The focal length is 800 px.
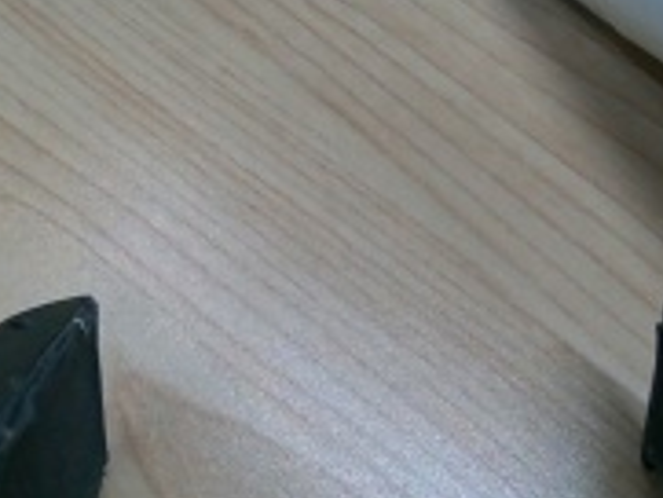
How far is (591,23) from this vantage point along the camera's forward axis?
0.491 feet

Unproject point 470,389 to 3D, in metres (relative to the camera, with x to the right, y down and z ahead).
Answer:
(0.019, 0.020, 0.109)

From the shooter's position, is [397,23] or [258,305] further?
[397,23]

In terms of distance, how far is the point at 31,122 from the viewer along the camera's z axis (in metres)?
0.14

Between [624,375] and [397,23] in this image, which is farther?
[397,23]

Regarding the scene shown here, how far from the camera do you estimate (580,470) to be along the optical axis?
0.340 feet

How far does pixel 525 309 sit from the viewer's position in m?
0.12

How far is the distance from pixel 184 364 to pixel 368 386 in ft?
0.09

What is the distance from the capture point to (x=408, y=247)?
0.12 meters

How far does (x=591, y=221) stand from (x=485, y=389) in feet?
0.11

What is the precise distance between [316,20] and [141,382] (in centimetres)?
7.6

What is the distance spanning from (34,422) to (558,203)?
0.288 feet

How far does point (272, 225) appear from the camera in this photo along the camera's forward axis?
4.88 inches

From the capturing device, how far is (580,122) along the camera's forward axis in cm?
13.6

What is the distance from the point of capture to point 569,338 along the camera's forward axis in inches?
4.50

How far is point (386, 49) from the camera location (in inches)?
5.72

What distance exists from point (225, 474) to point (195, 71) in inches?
2.88

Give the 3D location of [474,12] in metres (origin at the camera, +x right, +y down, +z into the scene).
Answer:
(0.026, -0.043, 0.151)

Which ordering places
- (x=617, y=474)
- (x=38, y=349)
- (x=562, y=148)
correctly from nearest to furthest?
(x=38, y=349) → (x=617, y=474) → (x=562, y=148)

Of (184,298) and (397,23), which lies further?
(397,23)

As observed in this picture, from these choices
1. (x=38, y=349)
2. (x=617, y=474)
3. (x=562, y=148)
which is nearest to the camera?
(x=38, y=349)

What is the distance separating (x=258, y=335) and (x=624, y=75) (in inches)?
3.16

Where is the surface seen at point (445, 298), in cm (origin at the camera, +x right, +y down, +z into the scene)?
(1.7, 0.7, 11.7)
